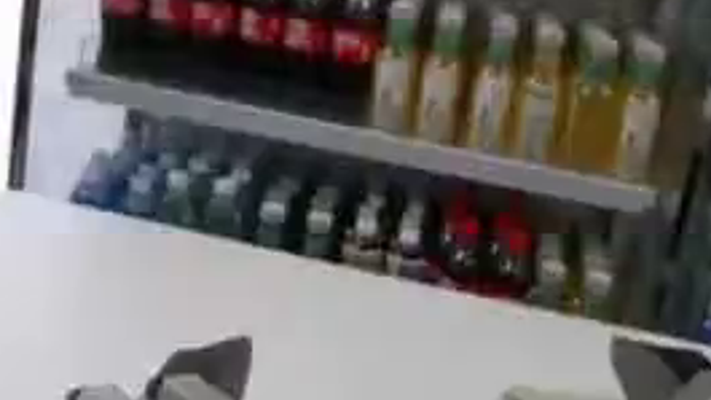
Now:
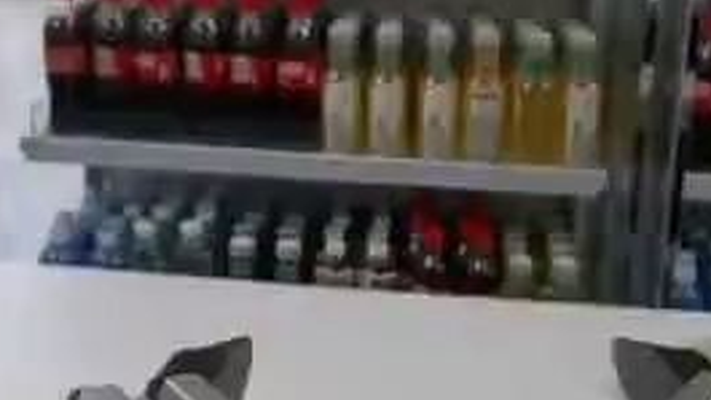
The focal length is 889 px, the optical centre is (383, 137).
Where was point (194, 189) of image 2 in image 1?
[233, 147]
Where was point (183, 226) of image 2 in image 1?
[217, 184]
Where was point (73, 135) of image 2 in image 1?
[119, 75]
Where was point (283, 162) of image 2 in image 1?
[326, 133]
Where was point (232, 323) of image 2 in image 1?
[258, 296]
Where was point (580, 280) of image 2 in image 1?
[612, 297]
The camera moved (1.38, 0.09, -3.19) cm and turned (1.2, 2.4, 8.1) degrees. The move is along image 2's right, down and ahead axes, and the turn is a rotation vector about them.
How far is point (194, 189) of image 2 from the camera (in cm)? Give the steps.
Match in image 1: (233, 147)
Lens distortion: small
Corrected for the turn = (233, 147) rotated by (-1.2, -2.4, -8.1) degrees = (199, 190)
Parallax in x = 199 - 194 = 5 px, too small to triangulate
Estimated depth ≈ 158.3 cm
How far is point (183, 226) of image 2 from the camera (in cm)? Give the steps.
Match in image 1: (217, 184)
Lens distortion: small
Corrected for the turn = (217, 184) rotated by (-1.2, -2.4, -8.1) degrees = (188, 229)
Parallax in x = 188 - 183 = 5 px, too small to triangulate
Estimated depth ≈ 140.2 cm
